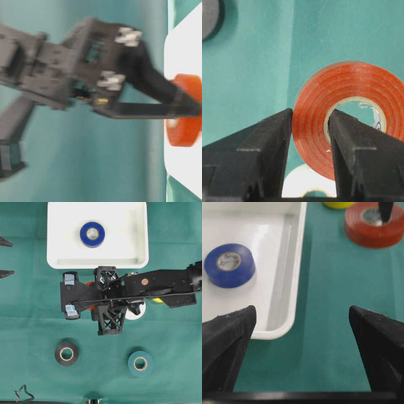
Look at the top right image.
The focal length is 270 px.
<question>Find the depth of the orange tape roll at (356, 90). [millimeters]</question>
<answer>149 mm.</answer>
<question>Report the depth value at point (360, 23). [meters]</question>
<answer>0.256 m.</answer>
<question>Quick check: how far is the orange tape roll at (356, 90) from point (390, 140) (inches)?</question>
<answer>2.3 in.</answer>
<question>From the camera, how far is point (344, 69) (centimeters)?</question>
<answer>14.8 cm.</answer>
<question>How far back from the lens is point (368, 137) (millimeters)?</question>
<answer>99 mm.</answer>
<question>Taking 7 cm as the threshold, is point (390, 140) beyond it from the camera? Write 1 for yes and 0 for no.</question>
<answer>1</answer>
